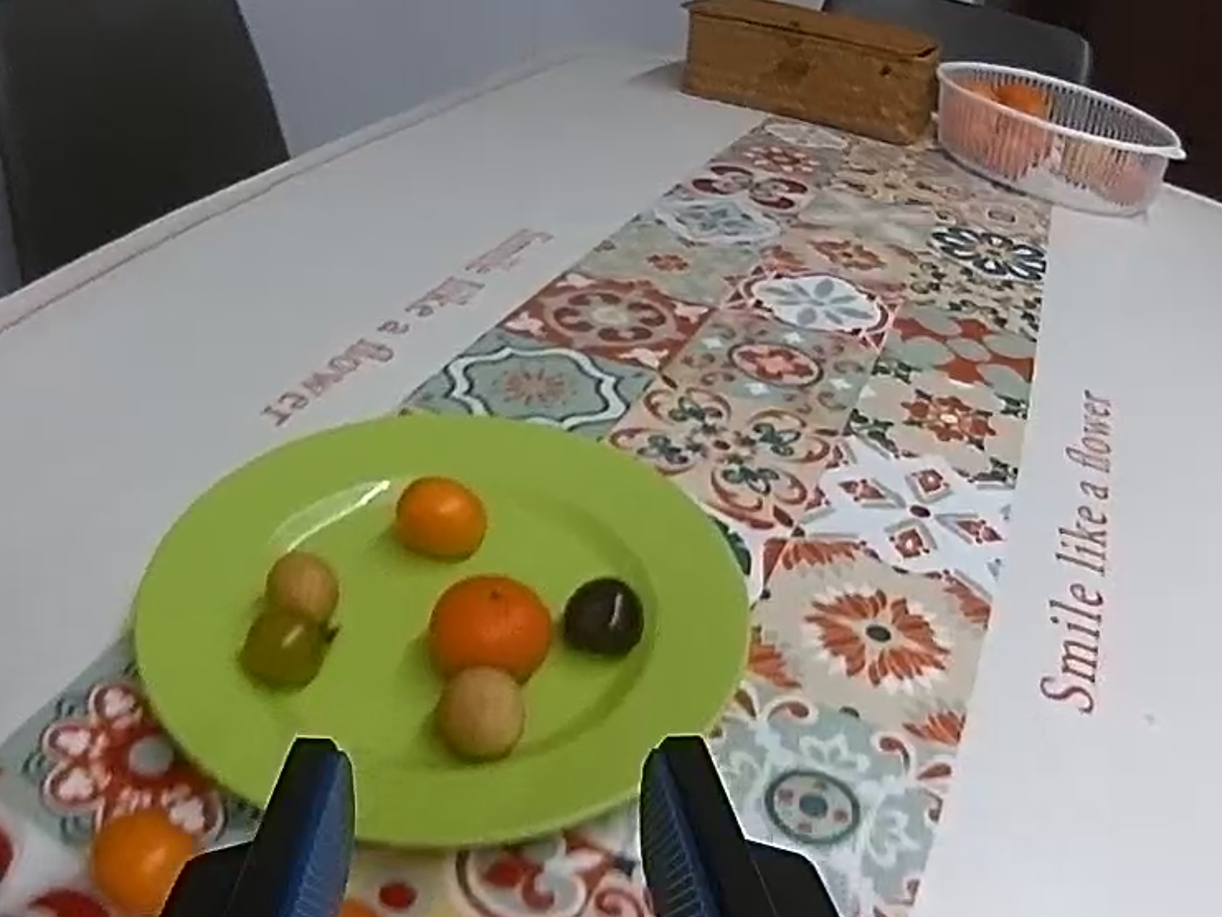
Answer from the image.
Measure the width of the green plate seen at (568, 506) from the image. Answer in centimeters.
21.6 centimeters
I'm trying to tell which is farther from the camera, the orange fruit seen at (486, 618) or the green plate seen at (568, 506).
The green plate
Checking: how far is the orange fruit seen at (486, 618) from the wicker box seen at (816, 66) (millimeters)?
805 millimeters
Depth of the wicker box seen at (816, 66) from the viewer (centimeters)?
91.1 centimeters
